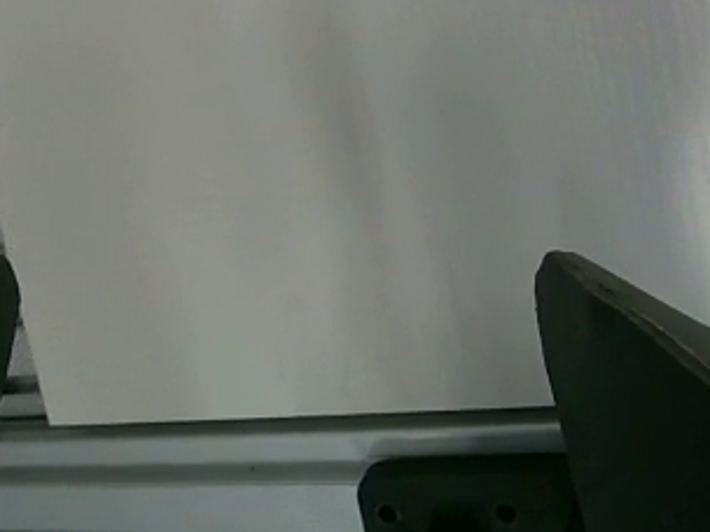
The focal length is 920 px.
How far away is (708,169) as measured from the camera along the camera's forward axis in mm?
270

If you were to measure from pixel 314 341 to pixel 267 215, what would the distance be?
47 mm

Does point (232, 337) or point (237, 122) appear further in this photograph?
point (232, 337)

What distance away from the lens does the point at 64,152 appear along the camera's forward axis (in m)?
0.326

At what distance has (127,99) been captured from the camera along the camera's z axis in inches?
12.31

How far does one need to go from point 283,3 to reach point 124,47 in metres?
0.061

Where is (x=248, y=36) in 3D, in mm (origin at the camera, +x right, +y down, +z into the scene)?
(-35, -76, 293)

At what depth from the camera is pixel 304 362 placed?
0.326m

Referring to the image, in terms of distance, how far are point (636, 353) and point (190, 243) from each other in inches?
9.30

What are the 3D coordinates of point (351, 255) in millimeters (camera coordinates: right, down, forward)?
(-2, -4, 308)

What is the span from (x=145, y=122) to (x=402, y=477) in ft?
0.496

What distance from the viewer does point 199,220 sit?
0.320 meters

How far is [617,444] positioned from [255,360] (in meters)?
0.226

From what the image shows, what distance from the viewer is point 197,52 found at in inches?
11.82

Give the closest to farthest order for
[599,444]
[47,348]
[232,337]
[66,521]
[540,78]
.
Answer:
1. [599,444]
2. [540,78]
3. [232,337]
4. [47,348]
5. [66,521]

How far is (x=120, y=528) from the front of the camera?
0.372 meters

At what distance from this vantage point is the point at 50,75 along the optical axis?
12.53 inches

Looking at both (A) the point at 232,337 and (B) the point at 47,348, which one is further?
(B) the point at 47,348

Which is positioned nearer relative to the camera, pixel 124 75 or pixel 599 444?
pixel 599 444

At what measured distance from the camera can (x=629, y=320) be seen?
11.1 centimetres

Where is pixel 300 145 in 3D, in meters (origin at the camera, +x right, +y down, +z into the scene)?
(-0.018, -0.040, 0.301)

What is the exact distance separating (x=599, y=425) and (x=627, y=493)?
0.011 m

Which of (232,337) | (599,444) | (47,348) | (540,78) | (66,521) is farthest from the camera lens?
(66,521)
